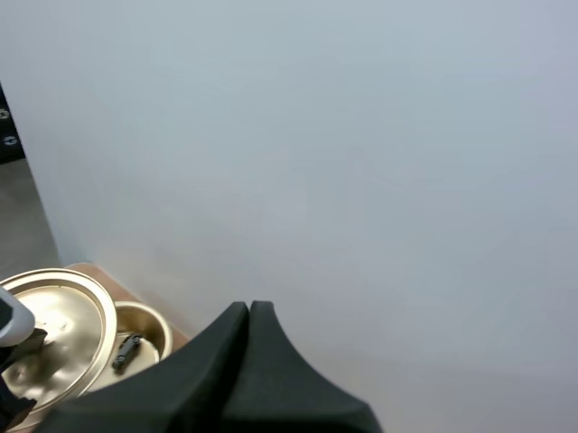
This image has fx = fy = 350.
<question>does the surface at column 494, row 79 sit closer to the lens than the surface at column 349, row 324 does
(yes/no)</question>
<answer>yes</answer>
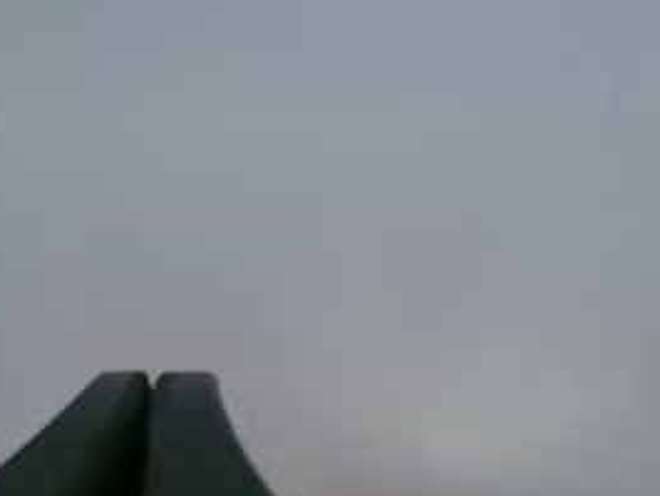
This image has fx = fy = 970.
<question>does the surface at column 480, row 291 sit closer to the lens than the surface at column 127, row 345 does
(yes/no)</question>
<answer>yes</answer>
